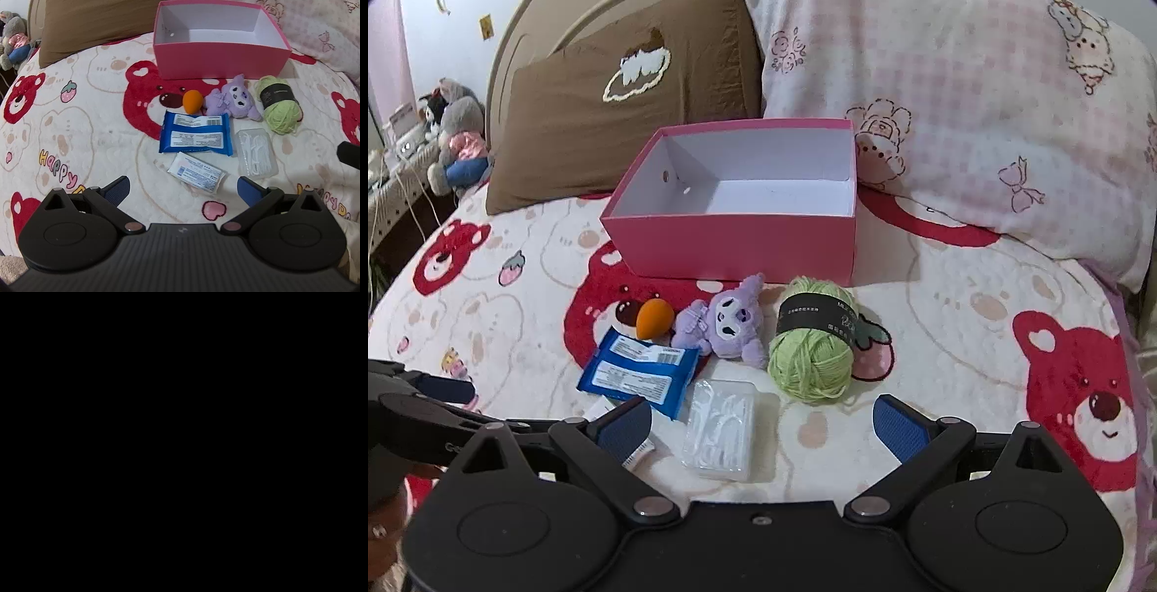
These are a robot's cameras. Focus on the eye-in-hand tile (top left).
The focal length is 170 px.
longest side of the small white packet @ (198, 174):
9 centimeters.
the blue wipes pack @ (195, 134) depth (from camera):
29 centimeters.
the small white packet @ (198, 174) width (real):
4 centimeters.
